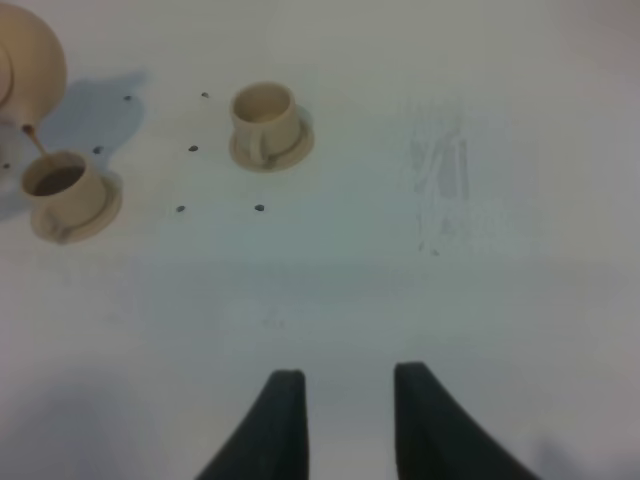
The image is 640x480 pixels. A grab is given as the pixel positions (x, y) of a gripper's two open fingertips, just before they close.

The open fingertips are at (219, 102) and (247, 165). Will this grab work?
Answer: No

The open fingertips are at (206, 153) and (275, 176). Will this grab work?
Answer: No

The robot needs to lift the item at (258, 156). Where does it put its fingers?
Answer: [[224, 141], [312, 118]]

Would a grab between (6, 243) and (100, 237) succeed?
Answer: No

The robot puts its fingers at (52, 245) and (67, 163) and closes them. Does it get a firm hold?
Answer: Yes

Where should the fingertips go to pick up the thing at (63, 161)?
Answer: [[18, 230], [116, 174]]

